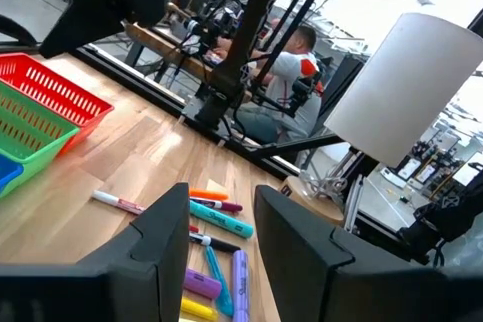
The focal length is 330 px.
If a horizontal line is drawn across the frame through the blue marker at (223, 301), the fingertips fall above it.
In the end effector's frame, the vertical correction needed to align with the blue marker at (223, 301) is 206 mm down.
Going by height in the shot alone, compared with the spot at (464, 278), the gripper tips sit higher.
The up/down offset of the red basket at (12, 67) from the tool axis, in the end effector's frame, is 4 mm up.
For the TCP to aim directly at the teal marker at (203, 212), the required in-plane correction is 4 mm to the left and 185 mm down.
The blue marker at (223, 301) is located 260 mm from the end effector's fingertips.
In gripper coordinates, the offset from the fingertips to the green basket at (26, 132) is 208 mm to the left, 58 mm down and 255 mm forward.
